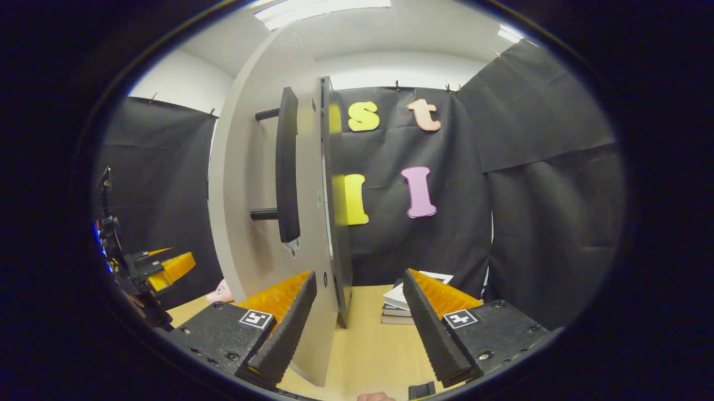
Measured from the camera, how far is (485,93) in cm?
58.9

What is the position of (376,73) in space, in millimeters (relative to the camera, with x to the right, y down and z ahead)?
(130, -1071, 947)

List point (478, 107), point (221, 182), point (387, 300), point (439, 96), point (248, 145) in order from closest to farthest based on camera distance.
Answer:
1. point (221, 182)
2. point (248, 145)
3. point (387, 300)
4. point (478, 107)
5. point (439, 96)

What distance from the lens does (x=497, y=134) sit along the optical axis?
627 mm

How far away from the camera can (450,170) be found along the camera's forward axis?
83.7 centimetres

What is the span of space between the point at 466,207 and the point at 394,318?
707 millimetres

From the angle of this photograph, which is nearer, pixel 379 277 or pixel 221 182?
pixel 221 182

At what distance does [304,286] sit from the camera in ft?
0.38

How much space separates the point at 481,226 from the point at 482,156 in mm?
444

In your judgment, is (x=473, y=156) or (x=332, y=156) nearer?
(x=332, y=156)

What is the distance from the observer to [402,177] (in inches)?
34.51

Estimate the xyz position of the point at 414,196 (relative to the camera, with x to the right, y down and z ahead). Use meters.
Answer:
(0.281, -0.047, 0.860)

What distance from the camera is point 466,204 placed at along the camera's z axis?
822mm

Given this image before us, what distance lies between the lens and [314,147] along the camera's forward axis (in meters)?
0.36

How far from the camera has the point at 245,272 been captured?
0.10 meters

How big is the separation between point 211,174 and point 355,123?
0.97 m

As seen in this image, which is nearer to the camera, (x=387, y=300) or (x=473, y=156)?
(x=387, y=300)

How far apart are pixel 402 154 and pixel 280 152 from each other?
0.86 metres

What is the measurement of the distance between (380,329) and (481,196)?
0.87 m

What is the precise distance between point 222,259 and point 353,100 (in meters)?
1.14

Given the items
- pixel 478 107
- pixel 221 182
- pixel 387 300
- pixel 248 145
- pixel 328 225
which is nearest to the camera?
pixel 221 182

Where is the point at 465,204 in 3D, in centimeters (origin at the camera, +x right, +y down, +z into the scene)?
(56.9, 0.0, 82.3)

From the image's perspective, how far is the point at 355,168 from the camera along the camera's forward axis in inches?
35.31
